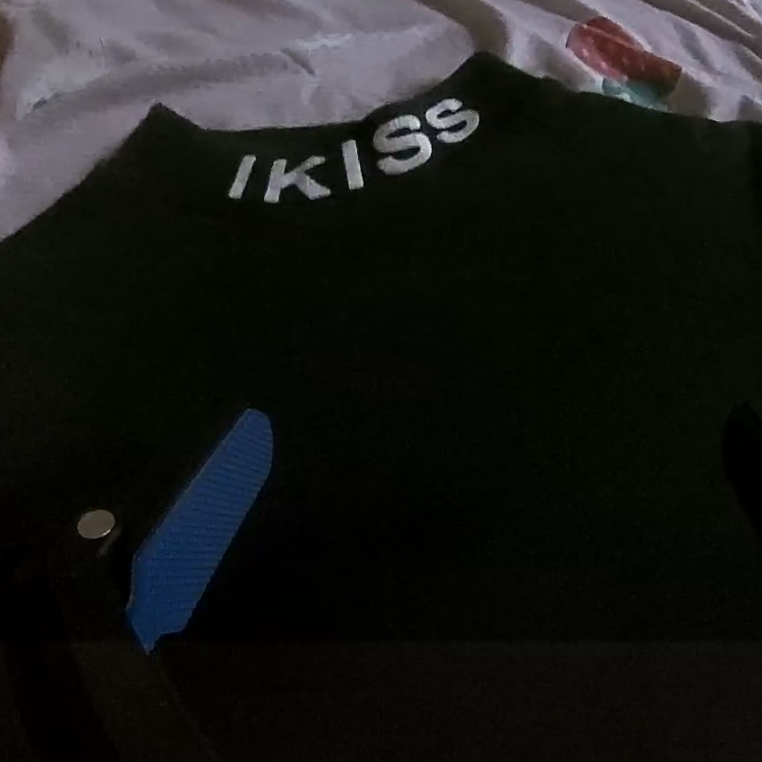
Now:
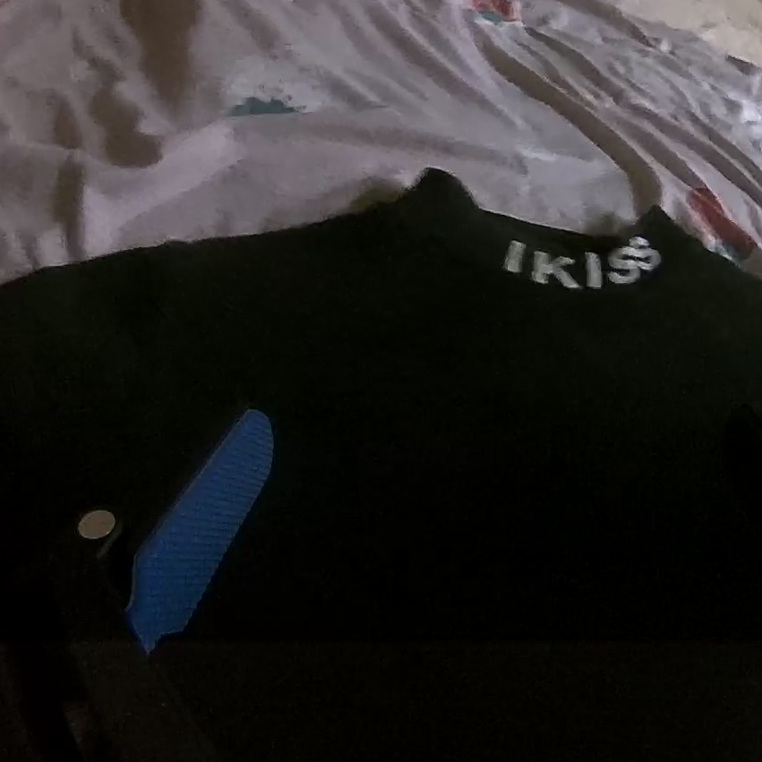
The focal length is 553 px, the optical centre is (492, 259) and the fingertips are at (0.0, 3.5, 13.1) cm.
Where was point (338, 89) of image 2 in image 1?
[120, 58]
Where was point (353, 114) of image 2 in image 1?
[112, 77]
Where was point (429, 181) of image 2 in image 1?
[145, 122]
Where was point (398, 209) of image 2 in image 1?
[111, 165]
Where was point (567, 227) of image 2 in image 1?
[346, 119]
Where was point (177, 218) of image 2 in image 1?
out of view
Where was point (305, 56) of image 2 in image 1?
[93, 38]
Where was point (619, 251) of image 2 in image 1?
[389, 126]
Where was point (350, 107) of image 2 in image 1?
[115, 72]
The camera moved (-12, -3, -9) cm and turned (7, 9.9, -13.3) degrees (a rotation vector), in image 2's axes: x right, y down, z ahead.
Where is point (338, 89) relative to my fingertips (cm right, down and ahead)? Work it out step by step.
Same point in image 1: (120, 58)
Lens distortion: too large to triangulate
Estimated depth ≈ 30.0 cm
Right of the camera ≈ -8.8 cm
Down from the camera ≈ -9.8 cm
Offset = (right, down, depth) - fingertips = (-8.8, -9.8, 30.0) - (0.0, 3.5, 13.1) = (-8.8, -13.3, 16.9) cm
Is that point where the fingertips would close? no
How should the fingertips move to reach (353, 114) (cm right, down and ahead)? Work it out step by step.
Same point in image 1: (112, 77)
Lens distortion: too large to triangulate
Estimated depth ≈ 27.4 cm
Right of the camera ≈ -7.2 cm
Down from the camera ≈ -7.6 cm
Offset = (right, down, depth) - fingertips = (-7.2, -7.6, 27.4) - (0.0, 3.5, 13.1) = (-7.2, -11.1, 14.3) cm
Is that point where the fingertips would close? no
